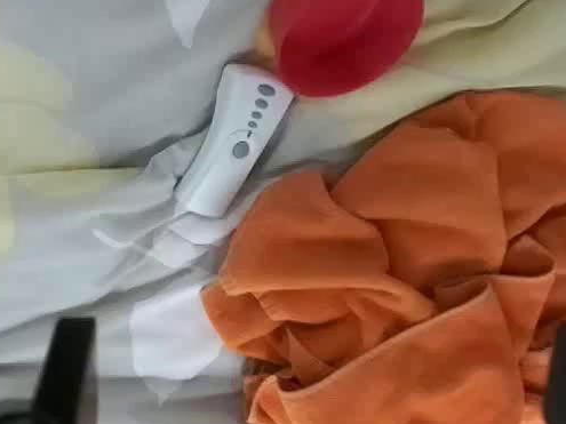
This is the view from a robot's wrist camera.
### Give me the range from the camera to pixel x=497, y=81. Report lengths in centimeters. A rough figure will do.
76 cm.

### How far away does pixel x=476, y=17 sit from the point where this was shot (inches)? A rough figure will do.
29 in.

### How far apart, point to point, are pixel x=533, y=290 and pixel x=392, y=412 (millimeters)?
170 mm.

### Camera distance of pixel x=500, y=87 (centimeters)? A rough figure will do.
76 cm.

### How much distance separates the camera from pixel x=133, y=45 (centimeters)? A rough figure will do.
65 cm.

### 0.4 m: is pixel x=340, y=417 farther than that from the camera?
Yes.

